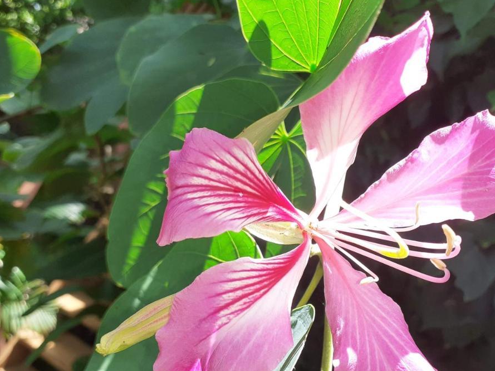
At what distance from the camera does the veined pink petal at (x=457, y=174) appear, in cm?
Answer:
around 22.1 cm
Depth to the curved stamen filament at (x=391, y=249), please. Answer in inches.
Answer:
around 8.6 in
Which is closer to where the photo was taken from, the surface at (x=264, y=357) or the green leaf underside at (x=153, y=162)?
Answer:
the surface at (x=264, y=357)
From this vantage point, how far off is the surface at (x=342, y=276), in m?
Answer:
around 0.223 m
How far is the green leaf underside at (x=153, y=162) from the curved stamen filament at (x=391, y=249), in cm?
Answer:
around 7.3 cm
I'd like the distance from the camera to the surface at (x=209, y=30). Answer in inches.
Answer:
around 12.2 in
